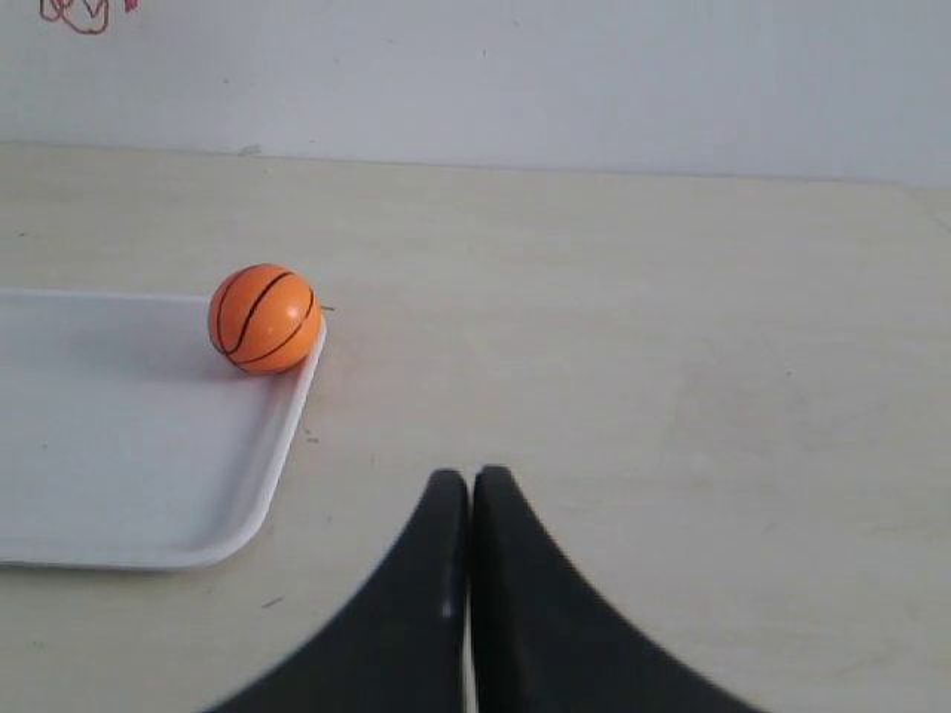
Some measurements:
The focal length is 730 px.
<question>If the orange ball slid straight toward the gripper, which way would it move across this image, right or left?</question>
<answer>right</answer>
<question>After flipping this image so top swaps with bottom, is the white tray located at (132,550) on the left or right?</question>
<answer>left</answer>
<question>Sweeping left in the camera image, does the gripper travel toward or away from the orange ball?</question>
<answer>toward</answer>
